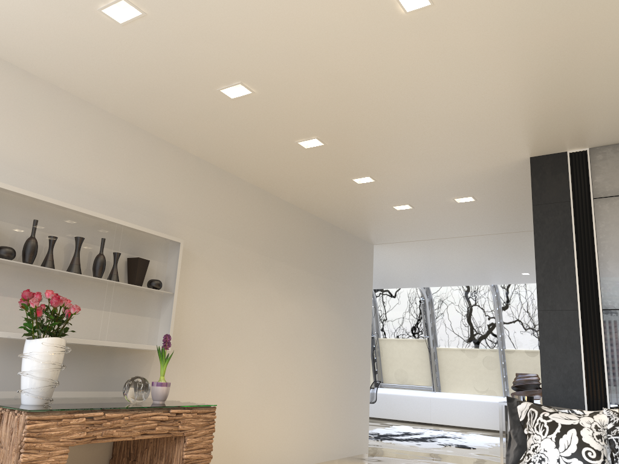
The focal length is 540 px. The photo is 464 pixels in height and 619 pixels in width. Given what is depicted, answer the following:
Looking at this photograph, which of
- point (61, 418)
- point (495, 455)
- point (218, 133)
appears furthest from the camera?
point (495, 455)

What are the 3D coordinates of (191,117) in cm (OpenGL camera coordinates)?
(-92, 90, -422)

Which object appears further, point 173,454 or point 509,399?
point 509,399

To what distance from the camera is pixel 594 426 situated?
325cm

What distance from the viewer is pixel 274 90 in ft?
12.2

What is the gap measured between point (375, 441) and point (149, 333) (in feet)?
18.5

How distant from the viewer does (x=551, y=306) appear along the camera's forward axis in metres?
4.21

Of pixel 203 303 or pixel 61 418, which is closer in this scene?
pixel 61 418

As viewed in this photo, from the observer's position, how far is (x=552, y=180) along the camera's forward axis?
4.44m

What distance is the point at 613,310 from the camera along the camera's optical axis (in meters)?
3.98

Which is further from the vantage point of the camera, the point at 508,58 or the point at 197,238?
the point at 197,238

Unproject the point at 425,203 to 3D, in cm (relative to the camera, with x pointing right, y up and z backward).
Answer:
(129, 32, -596)

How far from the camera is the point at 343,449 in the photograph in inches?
264

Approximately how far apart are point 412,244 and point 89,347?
5.06 meters

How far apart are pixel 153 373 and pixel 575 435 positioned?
3075 millimetres

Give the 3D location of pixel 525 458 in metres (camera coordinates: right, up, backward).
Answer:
(1.34, -1.40, -3.32)

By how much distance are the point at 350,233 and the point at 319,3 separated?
4.77 meters

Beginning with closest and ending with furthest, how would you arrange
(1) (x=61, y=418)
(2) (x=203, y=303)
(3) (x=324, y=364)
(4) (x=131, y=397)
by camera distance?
1. (1) (x=61, y=418)
2. (4) (x=131, y=397)
3. (2) (x=203, y=303)
4. (3) (x=324, y=364)

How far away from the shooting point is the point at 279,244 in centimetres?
597

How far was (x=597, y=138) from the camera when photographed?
4177mm

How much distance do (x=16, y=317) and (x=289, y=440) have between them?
343 centimetres

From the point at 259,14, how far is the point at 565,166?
2.88 meters

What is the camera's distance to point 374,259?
29.5 feet
